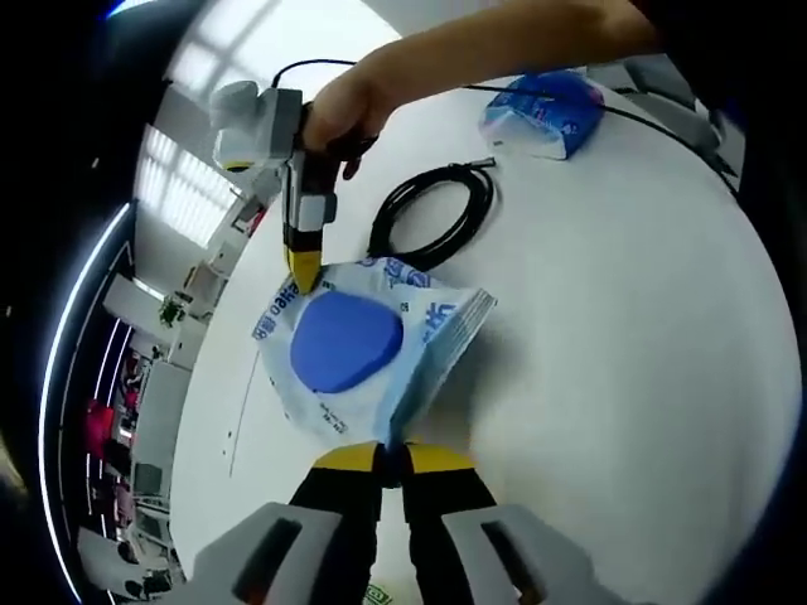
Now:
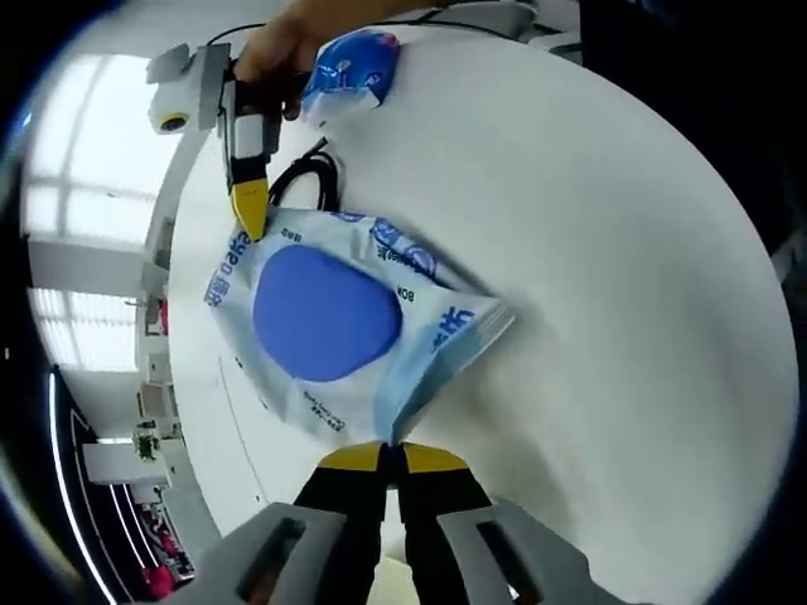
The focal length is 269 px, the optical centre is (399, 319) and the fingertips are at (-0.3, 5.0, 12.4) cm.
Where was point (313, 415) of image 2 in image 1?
[323, 421]
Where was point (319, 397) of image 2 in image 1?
[332, 407]
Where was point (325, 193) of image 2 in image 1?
[468, 216]
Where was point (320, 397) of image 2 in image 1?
[333, 407]
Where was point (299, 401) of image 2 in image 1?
[315, 411]
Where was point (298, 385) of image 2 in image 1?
[316, 398]
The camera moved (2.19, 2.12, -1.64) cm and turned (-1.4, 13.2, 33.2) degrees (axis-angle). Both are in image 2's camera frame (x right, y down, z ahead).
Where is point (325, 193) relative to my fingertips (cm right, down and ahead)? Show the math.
Same point in image 1: (468, 216)
Lens distortion: too large to triangulate
Depth by eye ~ 21.5 cm
Right of the camera ~ -6.5 cm
Down from the camera ~ -11.2 cm
From the fingertips = (right, down, depth) - fingertips = (-6.5, -11.2, 21.5) - (-0.3, 5.0, 12.4) = (-6.2, -16.2, 9.1) cm
Would closing now pinch that exact spot? no
